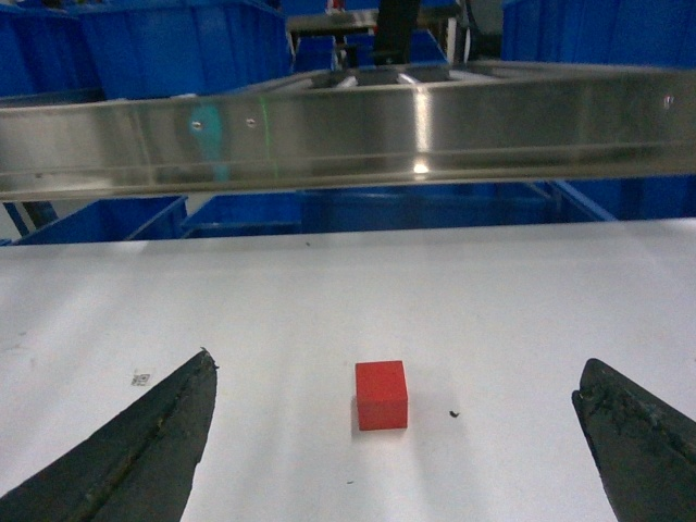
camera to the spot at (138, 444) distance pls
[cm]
~7 cm
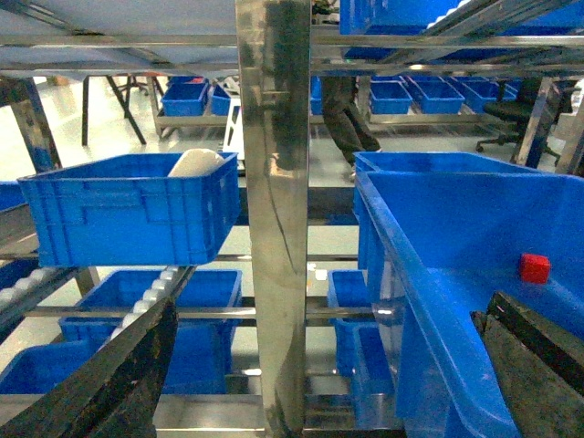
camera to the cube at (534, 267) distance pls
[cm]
~60 cm
